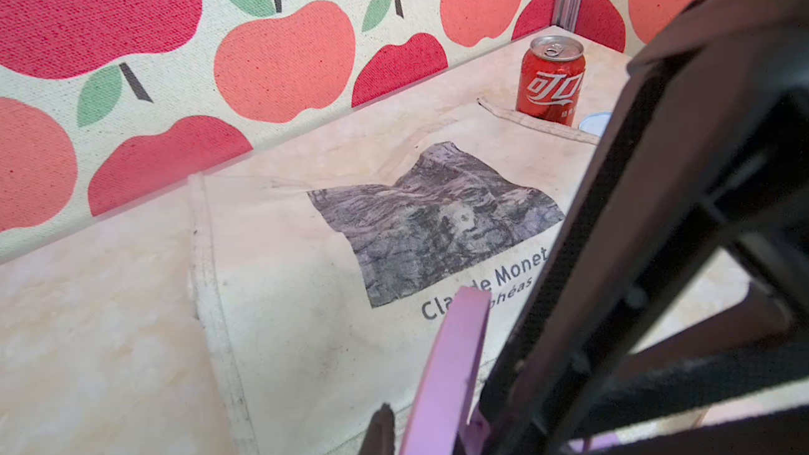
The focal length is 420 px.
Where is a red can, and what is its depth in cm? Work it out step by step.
Pixel: (554, 60)
Opposite edges: (520, 70), (581, 84)
Size in pixels = sqrt((581 - 520)^2 + (84 - 70)^2) = 63 px
True size: about 6.3 cm
Distance from the camera = focal length * true size / size in pixels = 420 * 6.3 / 63 = 42.0 cm
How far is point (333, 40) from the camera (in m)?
0.556
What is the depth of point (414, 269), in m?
0.291
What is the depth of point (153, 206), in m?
0.454
